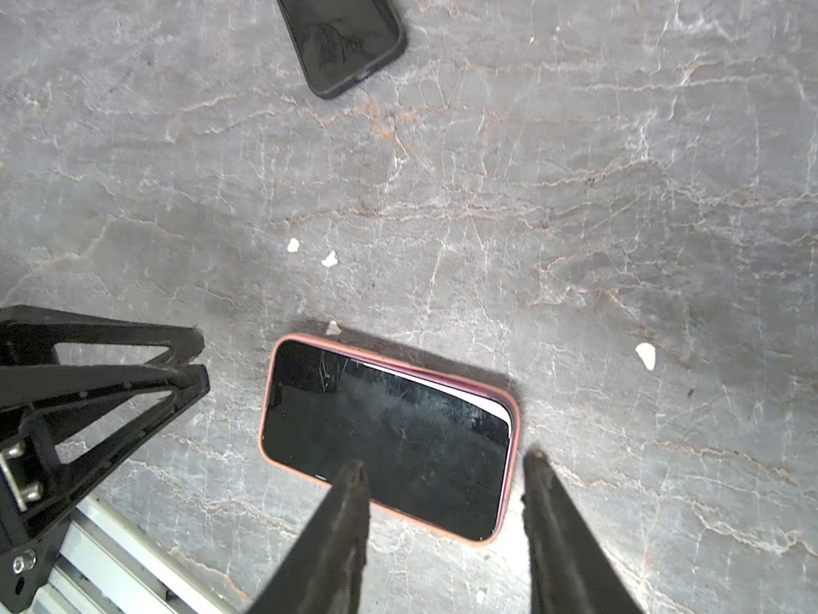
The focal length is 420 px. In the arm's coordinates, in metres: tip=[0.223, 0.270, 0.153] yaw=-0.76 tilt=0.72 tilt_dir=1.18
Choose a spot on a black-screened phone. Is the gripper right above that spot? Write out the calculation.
Black-screened phone: pixel (385, 436)
Spot straight below the gripper: (519, 395)
Offset right in the image ≈ -0.075 m
Offset up in the image ≈ -0.021 m
Image right, in the arm's axes = (cos(yaw), sin(yaw)) = (cos(-0.76), sin(-0.76)) = (0.725, -0.689)
Image up, in the arm's axes = (-sin(yaw), cos(yaw)) = (0.689, 0.725)
Move = offset right × image right + offset up × image up = -0.075 × (0.725, -0.689) + (-0.021) × (0.689, 0.725) = (-0.069, 0.036) m
Goal = tip + move = (0.223, 0.270) + (-0.069, 0.036) = (0.154, 0.306) m
Distance to move = √((-0.069)² + 0.036²) = 0.078 m
Lined up (within 0.02 m)? 0.078 ≥ 0.02, so no
